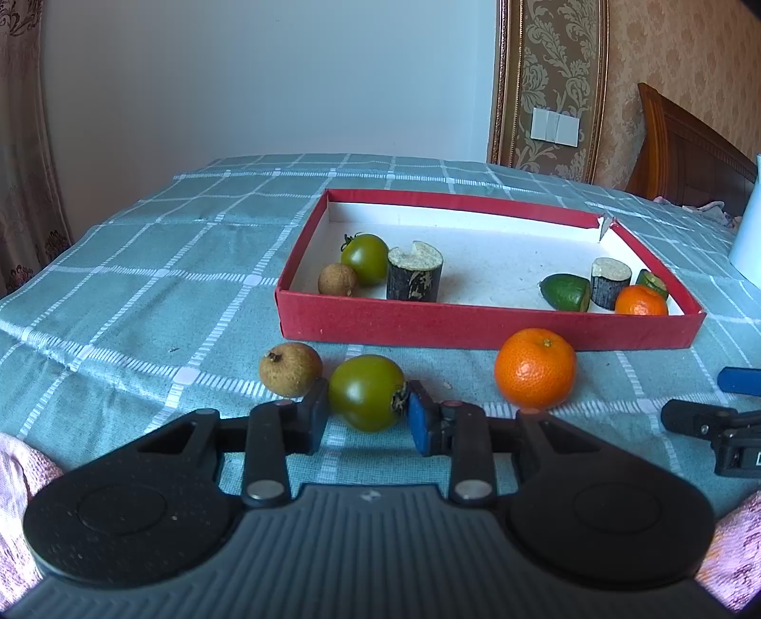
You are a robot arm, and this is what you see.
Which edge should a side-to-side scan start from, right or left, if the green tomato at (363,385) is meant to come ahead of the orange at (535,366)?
Left
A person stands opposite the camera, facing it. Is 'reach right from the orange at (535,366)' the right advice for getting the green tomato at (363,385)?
Yes
